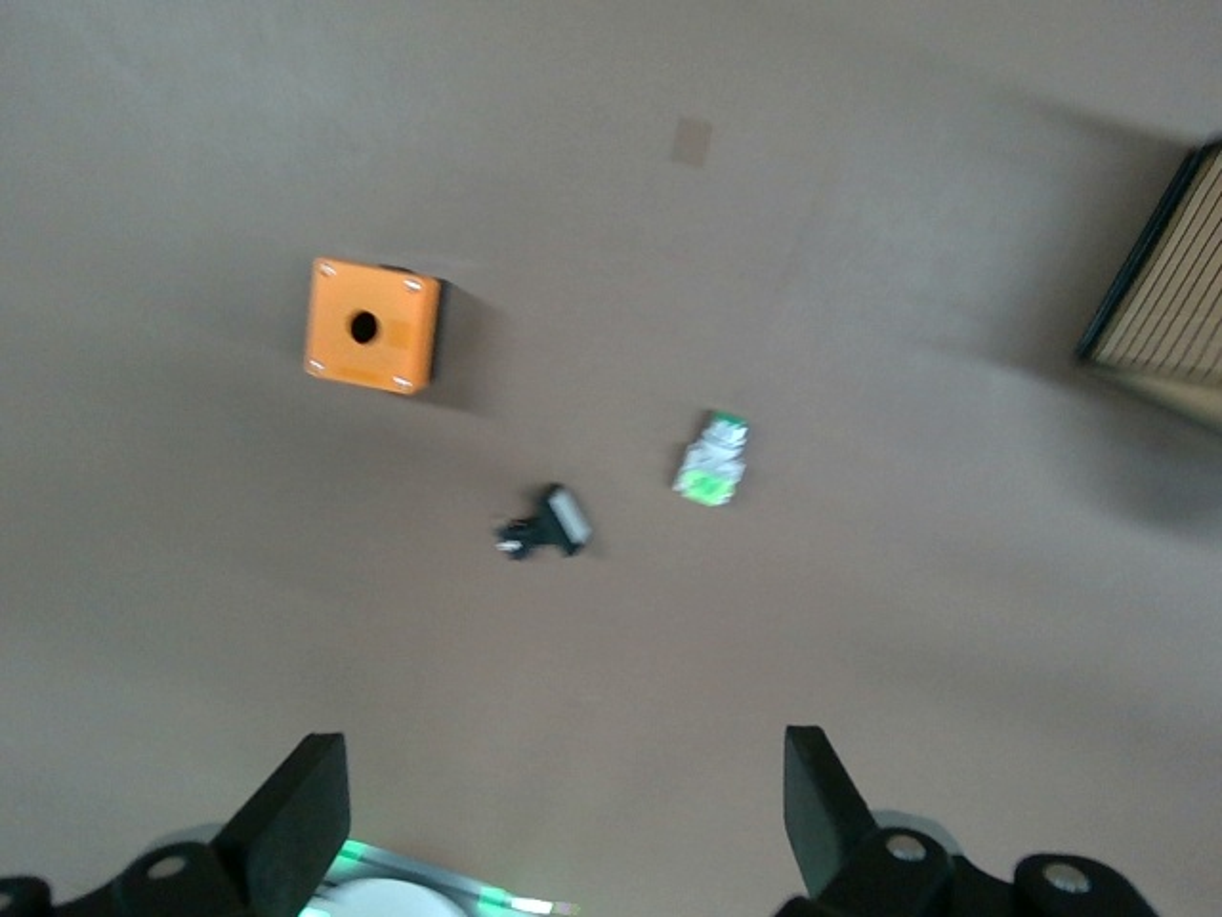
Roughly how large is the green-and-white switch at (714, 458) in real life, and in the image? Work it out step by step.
Physical size ≈ 6.8 cm
Endpoints: (697, 503), (733, 414)
Size in the image = √((733 − 697)² + (503 − 414)²) = 96 px
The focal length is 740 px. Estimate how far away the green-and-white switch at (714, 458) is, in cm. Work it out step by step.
Distance = focal length × physical size / size in the image = 740 × 6.8 / 96 = 52.4 cm
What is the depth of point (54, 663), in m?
0.63
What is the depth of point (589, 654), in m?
0.60
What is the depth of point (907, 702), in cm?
59.7
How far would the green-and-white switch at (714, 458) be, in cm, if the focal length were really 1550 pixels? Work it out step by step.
Distance = focal length × physical size / size in the image = 1550 × 6.8 / 96 = 109.8 cm
